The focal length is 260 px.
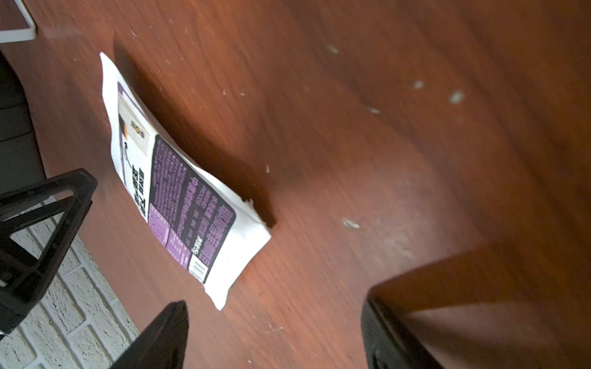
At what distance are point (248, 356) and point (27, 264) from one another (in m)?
0.150

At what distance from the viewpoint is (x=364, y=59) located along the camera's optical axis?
63mm

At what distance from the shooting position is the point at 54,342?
1.760ft

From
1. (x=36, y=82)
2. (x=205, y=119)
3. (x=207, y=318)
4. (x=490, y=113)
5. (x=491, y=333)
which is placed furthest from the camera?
(x=36, y=82)

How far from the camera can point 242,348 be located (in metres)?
0.187

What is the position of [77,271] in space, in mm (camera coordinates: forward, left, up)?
(597, 530, -196)

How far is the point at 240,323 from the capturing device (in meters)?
0.169

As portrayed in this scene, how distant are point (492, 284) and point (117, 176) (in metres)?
0.232

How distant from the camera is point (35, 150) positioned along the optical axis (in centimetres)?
37.6

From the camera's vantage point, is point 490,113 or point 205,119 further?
point 205,119

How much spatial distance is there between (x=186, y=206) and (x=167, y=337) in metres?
0.061

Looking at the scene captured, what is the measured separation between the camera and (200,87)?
0.324 feet

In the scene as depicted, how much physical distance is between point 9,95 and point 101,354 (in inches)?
21.90

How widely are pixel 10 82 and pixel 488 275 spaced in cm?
46.3

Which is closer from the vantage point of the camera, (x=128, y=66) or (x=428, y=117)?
(x=428, y=117)

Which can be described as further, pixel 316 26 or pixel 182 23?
pixel 182 23

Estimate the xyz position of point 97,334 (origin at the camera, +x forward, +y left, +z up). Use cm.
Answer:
(58.0, 46.1, -32.4)

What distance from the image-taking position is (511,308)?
0.070 m

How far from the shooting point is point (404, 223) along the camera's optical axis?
0.076 meters

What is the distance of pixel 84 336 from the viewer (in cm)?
56.7

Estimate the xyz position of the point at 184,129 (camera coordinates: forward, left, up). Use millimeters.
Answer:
(117, 53, 24)

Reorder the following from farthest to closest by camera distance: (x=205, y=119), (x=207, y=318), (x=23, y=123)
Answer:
1. (x=23, y=123)
2. (x=207, y=318)
3. (x=205, y=119)
